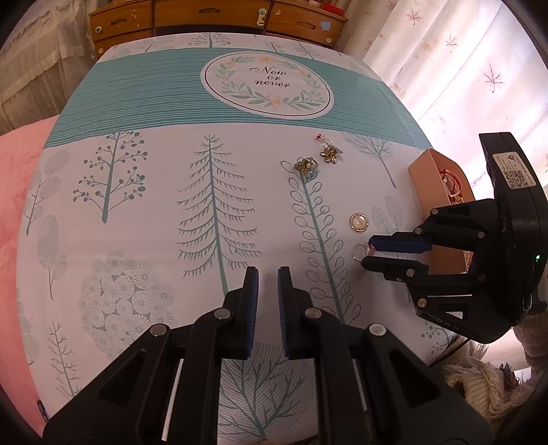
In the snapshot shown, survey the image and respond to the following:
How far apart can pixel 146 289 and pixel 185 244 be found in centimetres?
4.7

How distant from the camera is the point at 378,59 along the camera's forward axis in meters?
0.525

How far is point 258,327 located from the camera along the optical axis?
0.140 metres

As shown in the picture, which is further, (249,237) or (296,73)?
(296,73)

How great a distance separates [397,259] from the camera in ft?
0.488

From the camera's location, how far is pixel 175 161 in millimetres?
180

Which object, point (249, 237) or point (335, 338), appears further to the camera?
point (249, 237)

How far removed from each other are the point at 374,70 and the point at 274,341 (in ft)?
2.802

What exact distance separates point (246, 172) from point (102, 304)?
174mm

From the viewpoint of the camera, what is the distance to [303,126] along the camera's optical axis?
0.238m

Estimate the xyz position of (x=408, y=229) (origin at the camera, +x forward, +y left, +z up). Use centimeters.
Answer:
(21.3, -16.9, -1.7)

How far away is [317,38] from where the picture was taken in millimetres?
710

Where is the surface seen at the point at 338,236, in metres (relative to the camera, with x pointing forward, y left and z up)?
(0.186, -0.064, -0.020)

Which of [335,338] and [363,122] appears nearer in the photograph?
[335,338]

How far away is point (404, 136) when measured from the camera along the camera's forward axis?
0.305 m

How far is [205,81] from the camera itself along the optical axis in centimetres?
23.9

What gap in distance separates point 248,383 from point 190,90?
31.9 cm

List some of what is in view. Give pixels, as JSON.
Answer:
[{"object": "ring", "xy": [360, 252]}, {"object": "wooden dresser", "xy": [205, 17]}, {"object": "curtain", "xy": [462, 68]}]
